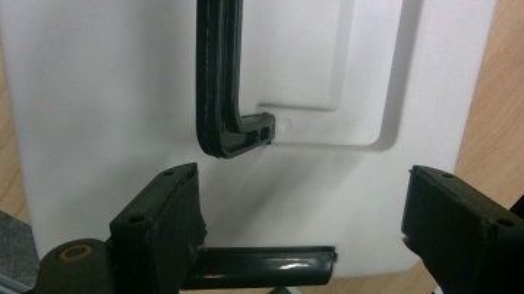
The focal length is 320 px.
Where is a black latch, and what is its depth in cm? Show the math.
Pixel: (262, 266)
Edges: (259, 247), (260, 287)
Size in the image = √((260 − 259)² + (287 − 247)²) = 40 px
Real size ≈ 1.8 cm
Depth = focal length × real size ÷ size in the image = 320 × 1.8 ÷ 40 = 14.4 cm
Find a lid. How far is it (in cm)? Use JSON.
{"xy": [111, 110], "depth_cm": 11.2}
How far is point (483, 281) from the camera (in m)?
0.070
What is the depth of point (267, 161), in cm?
12.6
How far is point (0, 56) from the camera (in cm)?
12.2
